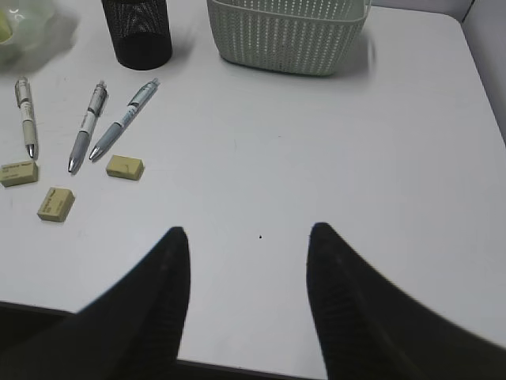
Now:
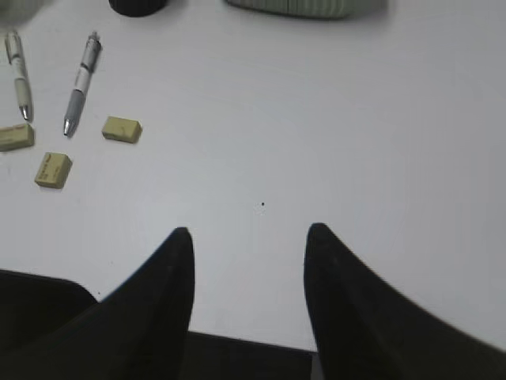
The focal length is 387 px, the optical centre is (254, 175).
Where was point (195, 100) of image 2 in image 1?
[195, 143]
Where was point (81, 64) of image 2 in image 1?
[88, 108]
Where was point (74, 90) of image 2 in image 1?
[80, 131]
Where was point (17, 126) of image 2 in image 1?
[23, 163]
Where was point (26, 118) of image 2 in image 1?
[32, 156]
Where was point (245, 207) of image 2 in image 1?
[243, 241]
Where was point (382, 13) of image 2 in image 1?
[364, 72]
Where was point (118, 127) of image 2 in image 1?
[123, 164]
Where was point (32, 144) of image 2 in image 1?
[36, 180]
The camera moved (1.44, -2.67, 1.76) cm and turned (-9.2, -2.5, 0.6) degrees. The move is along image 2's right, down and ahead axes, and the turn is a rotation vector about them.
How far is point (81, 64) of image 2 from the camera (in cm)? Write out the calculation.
In image 1: (88, 108)
Lens distortion: small
Without the rotation = (88, 108) rotated by (9.2, 2.5, -0.6) degrees = (100, 45)
Parallax in x = 100 - 81 = 19 px
Pixels from centre = 100 - 254 = -154 px
Depth = (focal length × move right - pixels from centre × move ahead) / parallax = (387 × 1.44 - (-154) × 1.76) / 19 = (557.28 - (-271.04)) / 19 = 828.32 / 19 = 43.6 cm
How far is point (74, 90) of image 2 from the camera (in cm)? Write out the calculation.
In image 1: (80, 131)
Lens distortion: small
Without the rotation = (80, 131) rotated by (9.2, 2.5, -0.6) degrees = (94, 70)
Parallax in x = 94 - 74 = 20 px
Pixels from centre = 94 - 254 = -160 px
Depth = (focal length × move right - pixels from centre × move ahead) / parallax = (387 × 1.44 - (-160) × 1.76) / 20 = (557.28 - (-281.6)) / 20 = 838.88 / 20 = 41.9 cm
